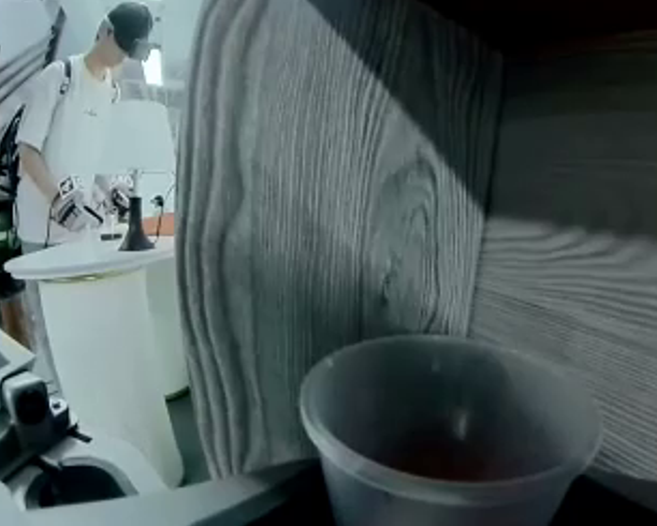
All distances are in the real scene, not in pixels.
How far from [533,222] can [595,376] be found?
0.247 ft

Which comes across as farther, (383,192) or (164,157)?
(164,157)

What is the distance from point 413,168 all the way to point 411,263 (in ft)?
0.130

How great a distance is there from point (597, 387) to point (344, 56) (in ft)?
0.530

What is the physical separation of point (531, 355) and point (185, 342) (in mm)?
142

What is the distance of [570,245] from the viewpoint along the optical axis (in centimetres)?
11.0

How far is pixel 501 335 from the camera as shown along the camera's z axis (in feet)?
0.469

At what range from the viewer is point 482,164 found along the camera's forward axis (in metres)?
0.144

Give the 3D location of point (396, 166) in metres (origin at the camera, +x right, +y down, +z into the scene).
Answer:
(0.025, -0.039, 0.127)

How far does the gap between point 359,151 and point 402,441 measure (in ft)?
0.329

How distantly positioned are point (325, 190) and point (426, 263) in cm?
5.6

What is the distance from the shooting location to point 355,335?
132 millimetres

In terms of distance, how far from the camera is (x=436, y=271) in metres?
0.144

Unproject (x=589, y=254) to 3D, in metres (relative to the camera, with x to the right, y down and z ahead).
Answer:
(0.101, -0.007, 0.102)

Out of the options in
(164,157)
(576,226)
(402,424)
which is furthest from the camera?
(164,157)

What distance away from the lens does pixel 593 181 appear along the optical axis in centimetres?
10.0

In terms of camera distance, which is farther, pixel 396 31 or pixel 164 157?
pixel 164 157

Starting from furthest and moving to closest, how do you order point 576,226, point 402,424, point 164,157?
point 164,157 → point 576,226 → point 402,424

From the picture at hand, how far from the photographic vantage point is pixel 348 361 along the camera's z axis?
8.2 centimetres

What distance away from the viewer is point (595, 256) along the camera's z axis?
0.099 metres

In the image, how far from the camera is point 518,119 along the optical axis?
13.4 centimetres

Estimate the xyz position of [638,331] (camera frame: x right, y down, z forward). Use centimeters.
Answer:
(11.1, 2.3, 8.1)

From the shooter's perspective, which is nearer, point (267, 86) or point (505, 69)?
point (267, 86)
